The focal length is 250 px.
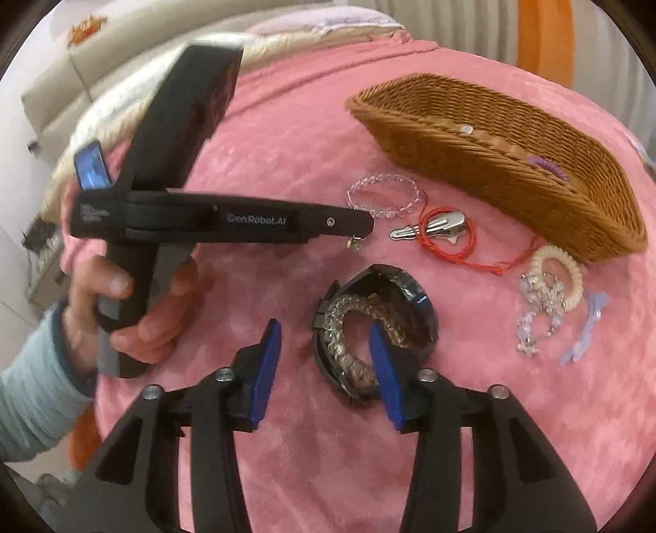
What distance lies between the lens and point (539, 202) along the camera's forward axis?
12.6 centimetres

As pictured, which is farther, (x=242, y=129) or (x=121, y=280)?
(x=242, y=129)

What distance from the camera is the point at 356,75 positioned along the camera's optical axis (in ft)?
1.53

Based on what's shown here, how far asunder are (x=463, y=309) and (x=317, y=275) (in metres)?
0.10

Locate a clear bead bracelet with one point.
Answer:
(372,313)

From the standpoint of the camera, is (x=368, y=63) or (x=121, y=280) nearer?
(x=121, y=280)

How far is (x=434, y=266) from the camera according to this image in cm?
15.4

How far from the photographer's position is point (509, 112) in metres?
0.20

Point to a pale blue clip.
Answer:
(580, 346)

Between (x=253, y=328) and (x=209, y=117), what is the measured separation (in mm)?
126

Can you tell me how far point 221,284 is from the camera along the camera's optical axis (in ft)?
0.57

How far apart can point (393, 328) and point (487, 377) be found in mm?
62

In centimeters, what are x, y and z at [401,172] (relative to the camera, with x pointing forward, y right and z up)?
(21.5, 6.8, 8.7)

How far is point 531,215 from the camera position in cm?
14.3

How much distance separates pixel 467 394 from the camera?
0.219ft

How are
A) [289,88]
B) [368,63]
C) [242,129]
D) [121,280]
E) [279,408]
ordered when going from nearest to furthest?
[121,280], [279,408], [242,129], [289,88], [368,63]

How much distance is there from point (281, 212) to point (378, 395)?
91 mm

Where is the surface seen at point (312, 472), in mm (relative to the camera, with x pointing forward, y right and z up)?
(96, -7, -103)

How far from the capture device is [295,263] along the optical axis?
0.17 meters
